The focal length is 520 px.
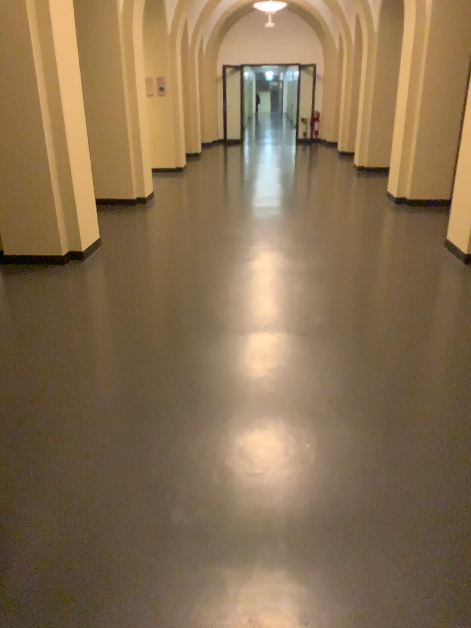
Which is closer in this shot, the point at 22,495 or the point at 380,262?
the point at 22,495

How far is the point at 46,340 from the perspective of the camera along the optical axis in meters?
3.25

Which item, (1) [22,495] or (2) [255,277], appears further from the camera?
(2) [255,277]

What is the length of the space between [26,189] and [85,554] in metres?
3.58

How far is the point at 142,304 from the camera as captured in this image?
3793 mm

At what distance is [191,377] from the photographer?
280 cm

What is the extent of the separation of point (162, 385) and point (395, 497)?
4.25 ft

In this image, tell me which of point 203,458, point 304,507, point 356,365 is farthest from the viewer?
point 356,365

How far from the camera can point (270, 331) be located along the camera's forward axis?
334 centimetres

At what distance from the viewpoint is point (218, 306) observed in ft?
12.2

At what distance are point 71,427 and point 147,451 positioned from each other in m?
0.42

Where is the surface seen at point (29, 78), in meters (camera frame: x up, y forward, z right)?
(1.85, 4.20, -1.66)

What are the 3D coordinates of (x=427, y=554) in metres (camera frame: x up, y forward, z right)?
(-0.82, 1.72, 0.64)

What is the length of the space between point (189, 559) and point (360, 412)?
1.13 meters

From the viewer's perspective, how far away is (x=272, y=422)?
2418 millimetres

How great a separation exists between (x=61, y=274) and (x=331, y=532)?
3398 millimetres

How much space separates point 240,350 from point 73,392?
98cm

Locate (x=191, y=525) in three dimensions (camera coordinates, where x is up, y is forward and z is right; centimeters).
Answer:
(-77, 184, -15)

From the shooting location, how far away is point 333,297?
388 cm

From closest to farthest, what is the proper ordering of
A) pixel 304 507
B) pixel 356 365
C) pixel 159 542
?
1. pixel 159 542
2. pixel 304 507
3. pixel 356 365

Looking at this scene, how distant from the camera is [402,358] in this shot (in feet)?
9.76

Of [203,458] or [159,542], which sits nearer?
[159,542]

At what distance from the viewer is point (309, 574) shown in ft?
5.41
